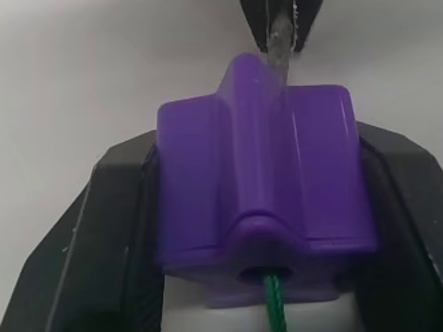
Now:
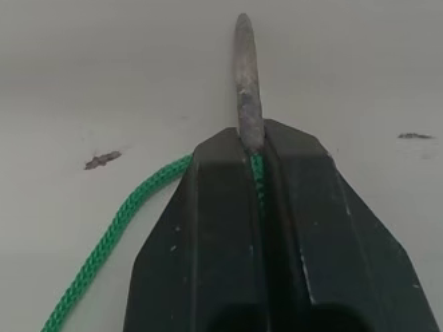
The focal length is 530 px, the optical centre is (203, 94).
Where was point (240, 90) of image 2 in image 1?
moved
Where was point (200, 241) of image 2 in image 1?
on the gripper
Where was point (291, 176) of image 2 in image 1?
on the gripper
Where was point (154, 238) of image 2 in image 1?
on the gripper
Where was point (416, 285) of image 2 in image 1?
on the gripper
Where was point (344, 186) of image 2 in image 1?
on the gripper
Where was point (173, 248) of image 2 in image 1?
on the gripper
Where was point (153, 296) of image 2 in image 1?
on the gripper
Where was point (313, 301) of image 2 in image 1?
on the gripper
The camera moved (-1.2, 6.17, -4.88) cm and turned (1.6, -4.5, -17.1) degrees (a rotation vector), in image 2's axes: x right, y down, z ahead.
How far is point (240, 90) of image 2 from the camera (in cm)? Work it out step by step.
Match in image 1: it moved, so can't triangulate
Depth ~ 10.4 cm
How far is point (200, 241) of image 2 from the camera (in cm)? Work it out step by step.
Match in image 1: it moves with the camera, so can't triangulate
Depth ~ 6.3 cm
